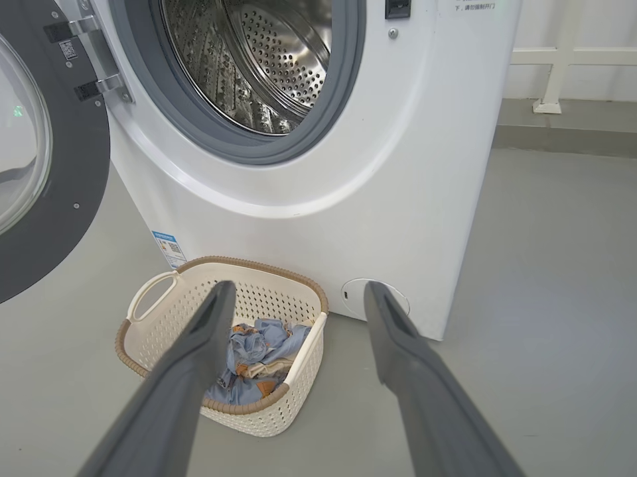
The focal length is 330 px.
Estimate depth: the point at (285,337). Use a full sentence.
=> The z-distance from the camera to the point at (285,337) is 44.6 centimeters.
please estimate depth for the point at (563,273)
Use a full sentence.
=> In camera coordinates, the point at (563,273) has a depth of 59.6 centimeters.
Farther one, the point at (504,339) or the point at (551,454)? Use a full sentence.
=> Ranking the point at (504,339) and the point at (551,454) by depth, the farther comes out as the point at (504,339).
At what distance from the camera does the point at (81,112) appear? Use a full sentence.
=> Seen from the camera, the point at (81,112) lies at a depth of 38.5 centimeters.
